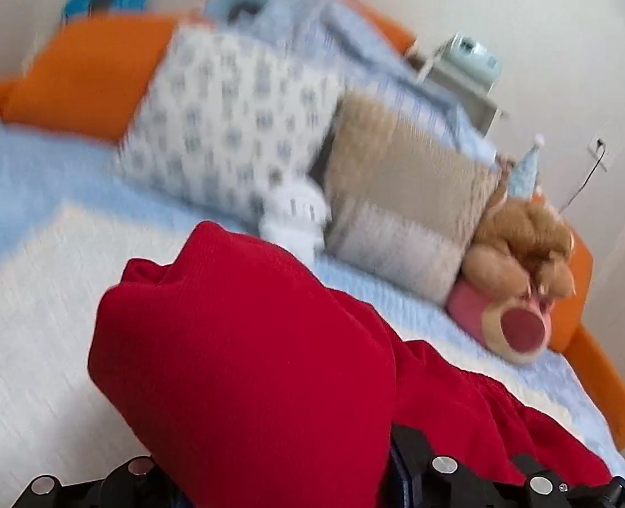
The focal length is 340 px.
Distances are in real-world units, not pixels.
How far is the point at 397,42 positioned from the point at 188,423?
3.636 ft

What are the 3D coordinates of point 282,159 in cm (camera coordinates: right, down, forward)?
(-5.0, -17.0, 59.8)

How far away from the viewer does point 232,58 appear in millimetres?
566

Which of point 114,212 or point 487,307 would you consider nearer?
point 114,212

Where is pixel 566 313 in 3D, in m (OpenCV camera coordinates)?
(0.837, 0.151, 0.886)

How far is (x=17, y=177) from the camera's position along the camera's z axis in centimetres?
38.6

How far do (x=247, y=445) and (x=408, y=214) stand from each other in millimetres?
637

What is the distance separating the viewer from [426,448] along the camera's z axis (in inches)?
3.06

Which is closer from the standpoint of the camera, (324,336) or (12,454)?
(324,336)

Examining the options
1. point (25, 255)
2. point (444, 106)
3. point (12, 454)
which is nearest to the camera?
point (12, 454)

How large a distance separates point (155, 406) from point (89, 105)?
0.865 meters

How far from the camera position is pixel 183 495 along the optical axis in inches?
2.40

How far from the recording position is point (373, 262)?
0.696m

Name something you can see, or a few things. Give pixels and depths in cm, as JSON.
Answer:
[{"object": "beige cushion", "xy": [407, 191], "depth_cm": 64.3}, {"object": "large red garment", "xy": [262, 375], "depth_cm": 6.6}, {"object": "patterned pillow", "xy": [228, 118], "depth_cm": 56.6}, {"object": "white bedspread", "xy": [5, 375], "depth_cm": 15.4}, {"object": "orange headboard", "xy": [89, 73], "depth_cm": 62.5}, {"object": "plush bear", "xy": [519, 274], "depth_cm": 68.8}]

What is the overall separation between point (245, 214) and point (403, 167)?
313mm

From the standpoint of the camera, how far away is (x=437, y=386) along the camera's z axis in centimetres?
14.2

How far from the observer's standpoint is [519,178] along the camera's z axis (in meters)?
0.726

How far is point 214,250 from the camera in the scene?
0.276 ft
